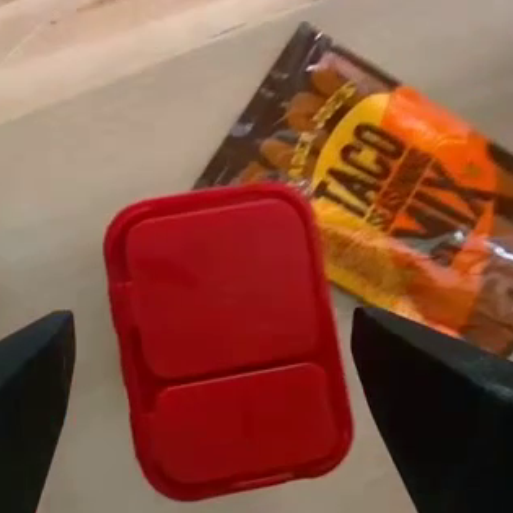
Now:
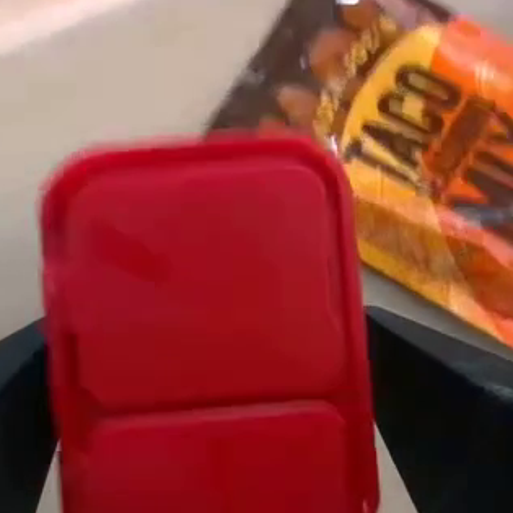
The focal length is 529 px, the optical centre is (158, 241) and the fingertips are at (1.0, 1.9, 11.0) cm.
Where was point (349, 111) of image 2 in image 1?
[317, 159]
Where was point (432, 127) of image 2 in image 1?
[382, 173]
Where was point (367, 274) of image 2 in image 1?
[334, 288]
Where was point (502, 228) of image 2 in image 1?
[436, 253]
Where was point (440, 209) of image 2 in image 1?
[388, 238]
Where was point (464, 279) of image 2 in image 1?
[407, 293]
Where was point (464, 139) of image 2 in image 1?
[407, 183]
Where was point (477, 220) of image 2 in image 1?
[417, 247]
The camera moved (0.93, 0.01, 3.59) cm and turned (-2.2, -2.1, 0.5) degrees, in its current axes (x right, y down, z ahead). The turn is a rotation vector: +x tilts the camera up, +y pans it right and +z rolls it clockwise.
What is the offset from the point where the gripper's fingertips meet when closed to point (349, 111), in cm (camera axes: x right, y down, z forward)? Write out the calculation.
Same point in image 1: (317, 159)
Lens distortion: small
With the camera's turn undone = (317, 159) rotated by (2.2, 2.1, -0.5) degrees = (339, 135)
Shift in y = 135 − 111 = 24 px
Pixels from centre = 135 − 241 = -106 px
Depth = (focal length × move down − pixels from centre × move ahead) ÷ shift = (529 × 0.01 − (-106) × 3.59) ÷ 24 = (5.29 − (-380.54)) ÷ 24 = 385.83 ÷ 24 = 16.1 cm
Right of the camera = (x − centre x) × depth ÷ focal length = (349 − 158) × 16.1 ÷ 529 = 5.8 cm
Down from the camera = (y − centre y) × depth ÷ focal length = (111 − 241) × 16.1 ÷ 529 = -4.0 cm
Offset = (right, down, depth) − fingertips = (5.8, -4.0, 16.1) − (1.0, 1.9, 11.0) = (4.8, -5.9, 5.1) cm
Would closing now pinch that exact spot? no
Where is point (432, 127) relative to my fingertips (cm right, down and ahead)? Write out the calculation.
Same point in image 1: (382, 173)
Lens distortion: small
With the camera's turn undone = (382, 173) rotated by (2.2, 2.1, -0.5) degrees = (406, 149)
Shift in x = 406 − 432 = -26 px
Pixels from centre = 406 − 158 = 248 px
Depth = (focal length × move right − pixels from centre × move ahead) ÷ shift = (529 × 0.93 − 248 × 3.59) ÷ (-26) = (491.97 − 890.32) ÷ (-26) = -398.35 ÷ (-26) = 15.3 cm
Right of the camera = (x − centre x) × depth ÷ focal length = (432 − 158) × 15.3 ÷ 529 = 7.9 cm
Down from the camera = (y − centre y) × depth ÷ focal length = (127 − 241) × 15.3 ÷ 529 = -3.3 cm
Offset = (right, down, depth) − fingertips = (7.9, -3.3, 15.3) − (1.0, 1.9, 11.0) = (6.9, -5.2, 4.3) cm
Would closing now pinch that exact spot? no
